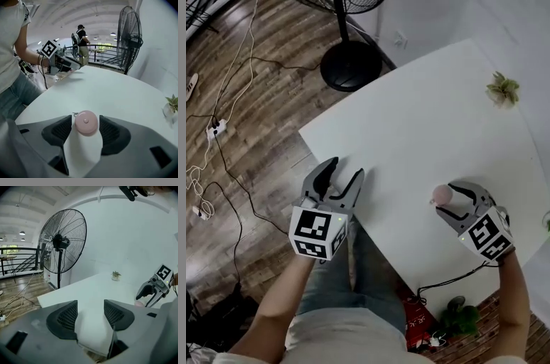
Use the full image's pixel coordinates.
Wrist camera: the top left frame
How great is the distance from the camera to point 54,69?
0.714 feet

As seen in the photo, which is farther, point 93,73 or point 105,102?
point 93,73

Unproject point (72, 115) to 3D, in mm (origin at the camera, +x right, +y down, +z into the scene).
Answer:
(-46, 75, 134)

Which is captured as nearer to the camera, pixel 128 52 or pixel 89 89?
pixel 89 89

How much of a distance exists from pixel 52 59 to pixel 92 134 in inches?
11.95

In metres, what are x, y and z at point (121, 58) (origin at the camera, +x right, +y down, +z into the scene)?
(0.438, -0.410, 0.599)

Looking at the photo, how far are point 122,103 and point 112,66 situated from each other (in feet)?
8.775

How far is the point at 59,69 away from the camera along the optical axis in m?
0.234

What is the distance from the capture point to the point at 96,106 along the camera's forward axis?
0.158 metres

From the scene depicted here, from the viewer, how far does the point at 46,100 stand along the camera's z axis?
0.163m

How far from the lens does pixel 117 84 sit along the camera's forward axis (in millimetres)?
233

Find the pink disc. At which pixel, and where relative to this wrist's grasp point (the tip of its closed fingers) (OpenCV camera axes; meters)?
[86,123], offset (0.009, 0.016, -0.008)

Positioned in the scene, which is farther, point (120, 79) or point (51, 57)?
point (120, 79)

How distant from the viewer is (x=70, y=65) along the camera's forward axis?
0.213 m

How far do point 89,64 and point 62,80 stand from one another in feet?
8.800

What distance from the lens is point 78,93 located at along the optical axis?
194 mm

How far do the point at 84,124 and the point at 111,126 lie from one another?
52mm

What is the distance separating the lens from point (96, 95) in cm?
18.8
